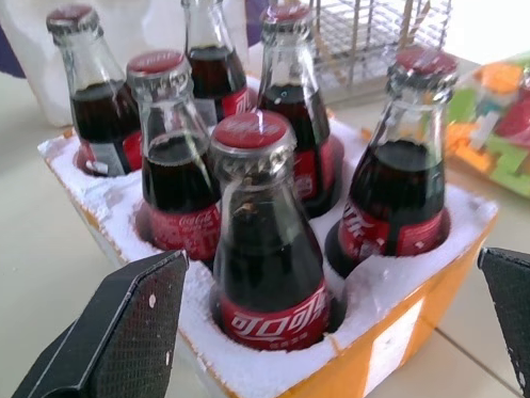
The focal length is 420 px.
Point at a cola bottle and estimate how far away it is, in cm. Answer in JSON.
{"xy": [272, 304], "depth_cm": 16.6}
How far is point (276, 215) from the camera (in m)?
0.154
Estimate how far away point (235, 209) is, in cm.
15.5
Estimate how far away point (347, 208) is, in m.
0.224
